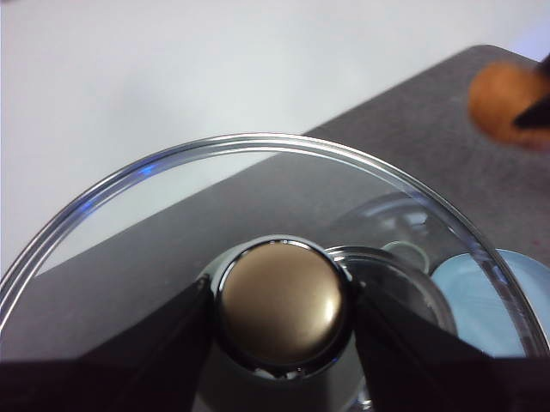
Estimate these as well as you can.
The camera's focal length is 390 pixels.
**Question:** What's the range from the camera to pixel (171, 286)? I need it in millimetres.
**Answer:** 723 mm

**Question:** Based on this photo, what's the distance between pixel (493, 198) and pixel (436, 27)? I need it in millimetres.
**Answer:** 522 mm

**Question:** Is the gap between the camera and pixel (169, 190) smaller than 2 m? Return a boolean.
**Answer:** True

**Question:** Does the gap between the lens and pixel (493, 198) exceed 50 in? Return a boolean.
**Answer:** False

